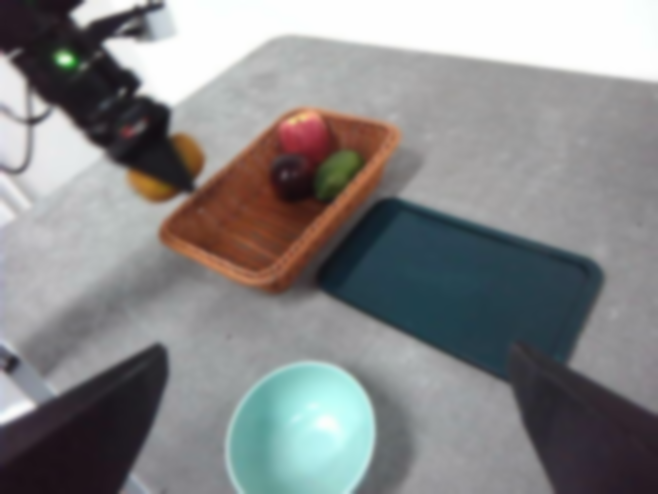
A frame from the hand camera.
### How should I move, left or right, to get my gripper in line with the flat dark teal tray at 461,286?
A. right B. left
A.

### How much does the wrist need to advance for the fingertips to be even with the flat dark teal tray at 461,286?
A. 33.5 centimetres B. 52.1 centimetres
A.

